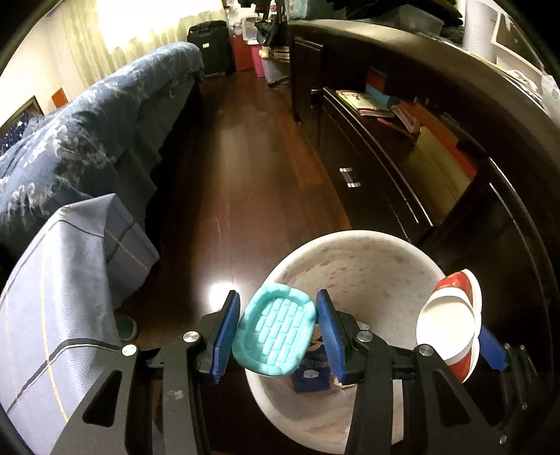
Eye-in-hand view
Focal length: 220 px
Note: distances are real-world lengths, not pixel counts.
(1) Quick check: how far is the point at (127, 239) from the point at (264, 106)? No need to be exact. Say it as you would aloud.
Solution: Fifty-three inches.
(2) Say whether the point at (264, 106) sits closer to the lens than the point at (233, 347) does.
Solution: Nope.
(3) 7.5 inches: is the point at (416, 156) farther than that from the camera?
Solution: Yep.
(4) Hey, which is nearer the camera, the point at (312, 156) or the point at (127, 239)?
Solution: The point at (127, 239).
(5) Is the point at (358, 114) or the point at (314, 399) the nearer one?
Solution: The point at (314, 399).
